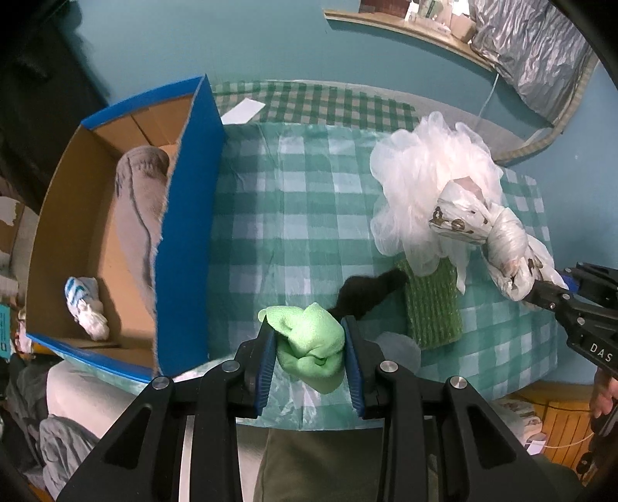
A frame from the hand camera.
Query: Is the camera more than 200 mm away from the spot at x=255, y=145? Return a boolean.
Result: True
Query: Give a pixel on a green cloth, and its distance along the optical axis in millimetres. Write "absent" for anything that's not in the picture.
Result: x=311, y=347, 100 mm
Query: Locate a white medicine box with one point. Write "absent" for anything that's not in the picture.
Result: absent
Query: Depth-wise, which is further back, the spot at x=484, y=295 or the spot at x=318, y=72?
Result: spot at x=318, y=72
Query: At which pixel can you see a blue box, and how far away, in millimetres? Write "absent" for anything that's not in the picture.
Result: x=189, y=247, 192 mm
